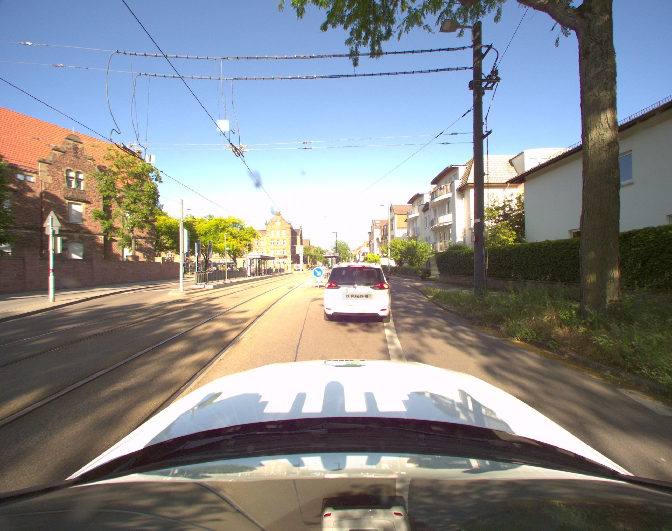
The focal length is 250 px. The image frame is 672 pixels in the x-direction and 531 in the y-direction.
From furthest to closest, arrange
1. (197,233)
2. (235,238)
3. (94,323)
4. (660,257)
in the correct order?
(235,238)
(197,233)
(94,323)
(660,257)

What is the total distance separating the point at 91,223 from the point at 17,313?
104ft

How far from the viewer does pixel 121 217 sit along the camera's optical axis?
115 feet

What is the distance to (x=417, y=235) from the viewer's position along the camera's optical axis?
35857 mm

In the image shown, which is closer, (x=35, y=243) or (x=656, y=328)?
(x=656, y=328)

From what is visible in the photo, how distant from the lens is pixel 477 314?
21.4ft

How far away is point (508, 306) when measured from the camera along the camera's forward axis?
604cm

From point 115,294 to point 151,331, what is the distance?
1339cm

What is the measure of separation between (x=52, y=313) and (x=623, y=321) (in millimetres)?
16345

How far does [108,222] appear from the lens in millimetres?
30366

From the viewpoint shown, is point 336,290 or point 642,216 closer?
point 336,290

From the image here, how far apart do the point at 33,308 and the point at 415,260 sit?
28.2 meters

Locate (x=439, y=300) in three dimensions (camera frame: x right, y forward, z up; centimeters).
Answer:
(401, 1016, -145)

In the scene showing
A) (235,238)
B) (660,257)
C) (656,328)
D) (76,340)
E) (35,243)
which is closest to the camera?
(656,328)

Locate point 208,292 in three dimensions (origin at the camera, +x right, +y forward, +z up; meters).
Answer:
(-8.40, 15.99, -1.77)

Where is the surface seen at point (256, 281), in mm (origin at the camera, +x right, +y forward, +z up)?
(-8822, 26273, -1833)

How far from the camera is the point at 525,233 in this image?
55.3ft

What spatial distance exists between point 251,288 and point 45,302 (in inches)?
387

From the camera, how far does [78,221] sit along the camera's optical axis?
1221 inches

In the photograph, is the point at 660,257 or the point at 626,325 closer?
the point at 626,325

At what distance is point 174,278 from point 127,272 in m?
8.59

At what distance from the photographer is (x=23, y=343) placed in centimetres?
543

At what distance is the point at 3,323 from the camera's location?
7.55 m
